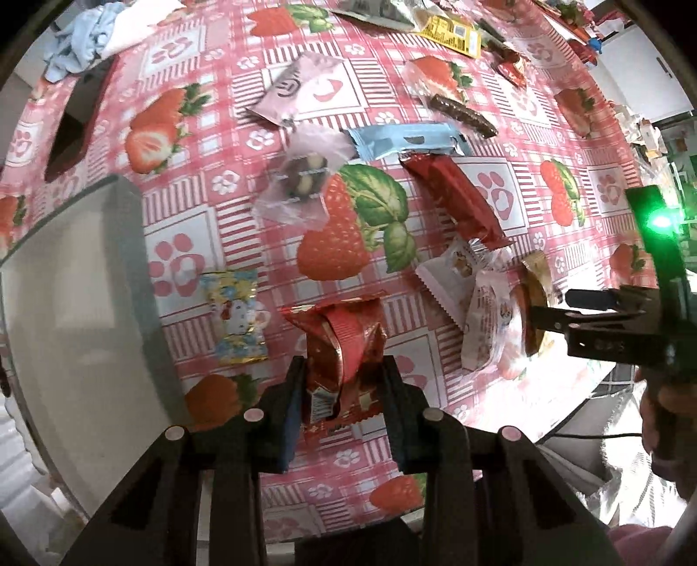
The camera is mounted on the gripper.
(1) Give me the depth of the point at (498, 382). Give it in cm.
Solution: Approx. 20.1cm
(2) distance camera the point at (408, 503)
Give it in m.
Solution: Approx. 0.191m
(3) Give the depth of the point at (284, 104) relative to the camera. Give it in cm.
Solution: Approx. 15.4cm
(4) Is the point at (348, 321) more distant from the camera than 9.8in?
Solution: No
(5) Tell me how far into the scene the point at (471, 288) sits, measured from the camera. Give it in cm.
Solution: Approx. 17.3cm
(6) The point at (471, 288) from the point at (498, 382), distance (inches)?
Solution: Approx. 3.9in
